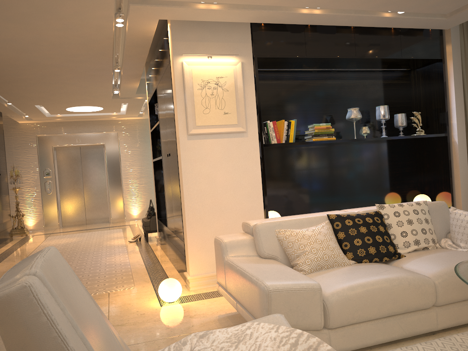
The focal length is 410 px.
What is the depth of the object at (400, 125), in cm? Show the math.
Endpoints: (399, 113), (401, 136)
True size ~ 29.4 cm
Apparent size = sqrt((401 - 399)**2 + (136 - 113)**2) = 23 px
Distance = focal length * true size / apparent size = 410 * 29.4 / 23 = 524.1 cm
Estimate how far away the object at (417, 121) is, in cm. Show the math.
Endpoints: (416, 111), (418, 135)
True size ~ 29.0 cm
Apparent size = sqrt((418 - 416)**2 + (135 - 111)**2) = 24 px
Distance = focal length * true size / apparent size = 410 * 29.0 / 24 = 495.4 cm
